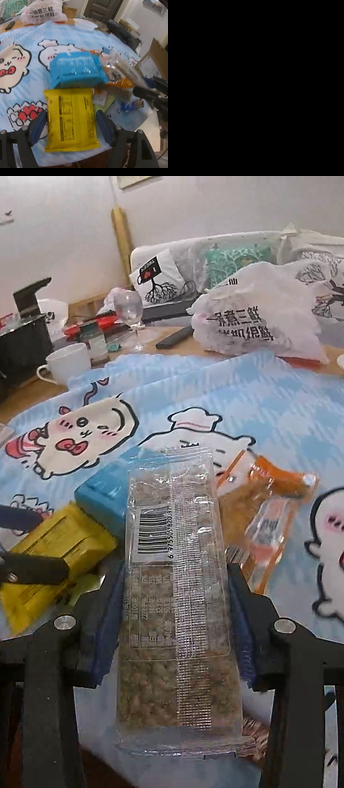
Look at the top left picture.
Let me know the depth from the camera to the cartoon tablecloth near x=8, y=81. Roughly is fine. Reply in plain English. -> The camera is 5 in from the cartoon tablecloth near x=8, y=81.
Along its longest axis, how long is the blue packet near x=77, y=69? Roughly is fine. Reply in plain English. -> About 4 in, I think.
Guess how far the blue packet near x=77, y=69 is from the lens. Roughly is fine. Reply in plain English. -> The depth is 5 in.
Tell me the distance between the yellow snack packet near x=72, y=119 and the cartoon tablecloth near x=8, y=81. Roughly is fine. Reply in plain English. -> Around 6 in.
